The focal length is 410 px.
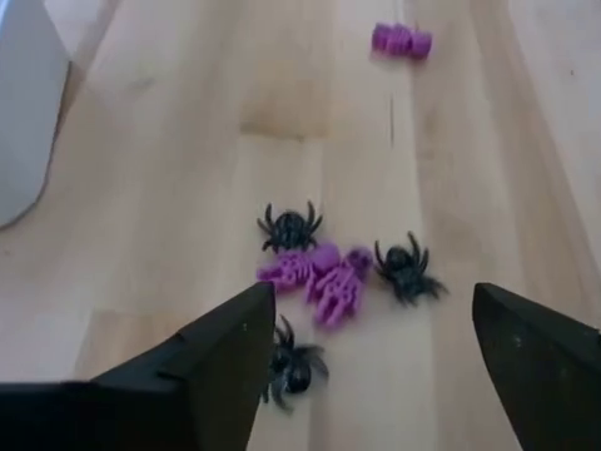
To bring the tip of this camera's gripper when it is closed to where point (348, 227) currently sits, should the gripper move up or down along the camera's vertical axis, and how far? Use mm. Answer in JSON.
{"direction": "up", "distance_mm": 19}

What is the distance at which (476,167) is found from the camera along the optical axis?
19.3cm

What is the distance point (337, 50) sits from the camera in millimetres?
235

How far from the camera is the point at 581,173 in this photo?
0.620ft

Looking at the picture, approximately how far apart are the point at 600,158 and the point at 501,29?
0.106 metres

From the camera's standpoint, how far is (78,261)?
175 mm

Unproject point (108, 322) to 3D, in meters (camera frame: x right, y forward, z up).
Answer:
(-0.073, 0.162, -0.037)

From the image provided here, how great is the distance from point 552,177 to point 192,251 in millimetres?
173

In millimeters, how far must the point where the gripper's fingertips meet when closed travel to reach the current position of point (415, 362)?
57

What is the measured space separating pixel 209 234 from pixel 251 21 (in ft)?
0.479

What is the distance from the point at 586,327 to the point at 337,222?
0.115 meters

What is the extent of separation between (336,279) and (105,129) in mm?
139

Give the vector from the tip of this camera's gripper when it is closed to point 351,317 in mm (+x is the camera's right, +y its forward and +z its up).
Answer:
(0, 51, -16)

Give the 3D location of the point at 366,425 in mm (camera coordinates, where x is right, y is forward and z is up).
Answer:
(23, 140, -70)

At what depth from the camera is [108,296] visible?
0.547ft

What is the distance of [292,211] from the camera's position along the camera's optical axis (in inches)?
7.21

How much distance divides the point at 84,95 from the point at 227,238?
0.384 ft

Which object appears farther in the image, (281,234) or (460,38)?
(460,38)

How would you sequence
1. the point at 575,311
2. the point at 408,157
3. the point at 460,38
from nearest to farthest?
1. the point at 575,311
2. the point at 408,157
3. the point at 460,38

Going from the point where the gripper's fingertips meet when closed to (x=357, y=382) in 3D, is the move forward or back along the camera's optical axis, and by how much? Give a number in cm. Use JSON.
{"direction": "forward", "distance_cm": 3.9}

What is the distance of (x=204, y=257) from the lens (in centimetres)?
17.4

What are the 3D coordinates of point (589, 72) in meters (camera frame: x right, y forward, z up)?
(0.171, 0.225, 0.091)

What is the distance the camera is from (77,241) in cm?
17.9

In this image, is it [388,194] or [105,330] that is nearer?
[105,330]

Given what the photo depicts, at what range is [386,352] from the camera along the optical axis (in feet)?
0.497

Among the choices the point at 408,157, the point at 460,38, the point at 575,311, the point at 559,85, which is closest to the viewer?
the point at 575,311

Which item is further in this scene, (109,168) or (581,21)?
(581,21)
